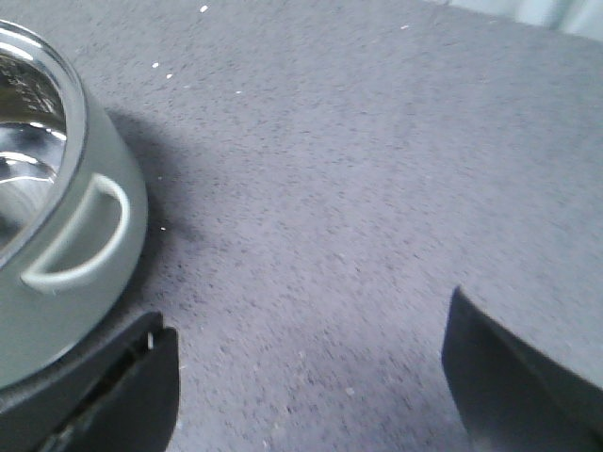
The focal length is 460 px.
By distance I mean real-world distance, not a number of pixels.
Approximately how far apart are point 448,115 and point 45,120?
0.360m

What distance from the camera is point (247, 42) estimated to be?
1.667 ft

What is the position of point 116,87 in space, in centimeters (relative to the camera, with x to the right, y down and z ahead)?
(-18.6, -13.1, 47.7)

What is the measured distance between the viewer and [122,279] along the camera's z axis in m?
0.340

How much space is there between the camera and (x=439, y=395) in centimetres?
33.2

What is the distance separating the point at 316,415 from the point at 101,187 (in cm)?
20.8

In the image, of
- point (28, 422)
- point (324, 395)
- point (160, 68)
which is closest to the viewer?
point (28, 422)

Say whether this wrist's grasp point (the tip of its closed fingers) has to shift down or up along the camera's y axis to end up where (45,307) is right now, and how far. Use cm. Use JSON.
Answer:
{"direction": "down", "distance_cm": 2.2}

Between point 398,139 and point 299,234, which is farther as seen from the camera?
point 398,139

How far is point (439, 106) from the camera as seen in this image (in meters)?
0.464

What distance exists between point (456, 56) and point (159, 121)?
316 mm

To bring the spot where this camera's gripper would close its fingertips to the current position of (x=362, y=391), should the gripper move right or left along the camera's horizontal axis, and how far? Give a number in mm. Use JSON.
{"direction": "right", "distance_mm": 43}

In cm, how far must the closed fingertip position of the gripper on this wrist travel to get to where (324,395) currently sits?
23.7

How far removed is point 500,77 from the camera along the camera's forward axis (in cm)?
48.2

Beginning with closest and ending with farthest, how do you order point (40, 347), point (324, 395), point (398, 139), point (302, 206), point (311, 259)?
1. point (40, 347)
2. point (324, 395)
3. point (311, 259)
4. point (302, 206)
5. point (398, 139)

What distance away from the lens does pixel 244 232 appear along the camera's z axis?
39.6 cm

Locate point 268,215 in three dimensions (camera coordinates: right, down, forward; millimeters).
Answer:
(-27, 0, 404)

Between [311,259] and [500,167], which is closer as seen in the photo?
[311,259]

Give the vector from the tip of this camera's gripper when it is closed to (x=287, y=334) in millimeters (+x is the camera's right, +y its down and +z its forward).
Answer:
(-11, 59, 237)

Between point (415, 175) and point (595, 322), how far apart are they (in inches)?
7.13

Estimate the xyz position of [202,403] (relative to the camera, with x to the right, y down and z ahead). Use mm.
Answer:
(-68, 133, 330)

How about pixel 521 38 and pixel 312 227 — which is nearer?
pixel 312 227

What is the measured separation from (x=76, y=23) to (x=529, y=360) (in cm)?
57.7

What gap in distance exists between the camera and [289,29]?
518mm

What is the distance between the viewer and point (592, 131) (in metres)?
0.448

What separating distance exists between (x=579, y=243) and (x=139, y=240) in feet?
1.170

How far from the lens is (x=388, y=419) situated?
0.325 metres
